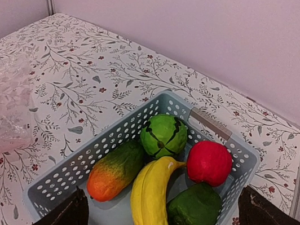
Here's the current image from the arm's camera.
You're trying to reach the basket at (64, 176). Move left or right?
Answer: The lateral correction needed for the basket at (64, 176) is to the left.
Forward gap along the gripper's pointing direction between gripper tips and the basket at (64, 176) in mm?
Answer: Looking down the gripper's axis, the fingertips are behind the basket at (64, 176) by 107 mm.
